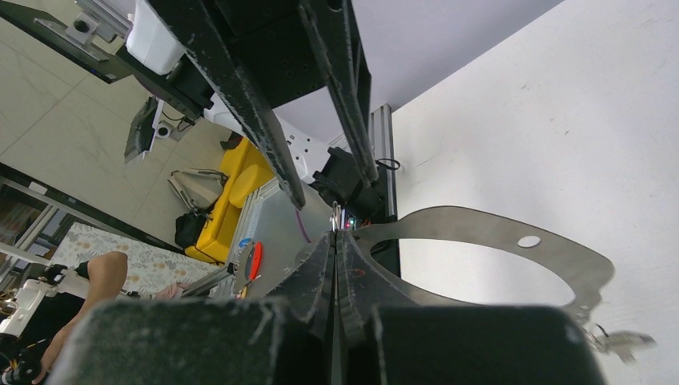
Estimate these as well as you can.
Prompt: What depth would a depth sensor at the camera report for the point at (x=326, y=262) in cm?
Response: The point at (x=326, y=262) is at a depth of 10.4 centimetres.

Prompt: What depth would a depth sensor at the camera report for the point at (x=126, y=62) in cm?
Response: The point at (x=126, y=62) is at a depth of 43.4 centimetres.

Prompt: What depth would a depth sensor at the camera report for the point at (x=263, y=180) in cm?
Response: The point at (x=263, y=180) is at a depth of 247.0 centimetres.

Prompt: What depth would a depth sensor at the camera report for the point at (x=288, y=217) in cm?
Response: The point at (x=288, y=217) is at a depth of 86.0 centimetres.

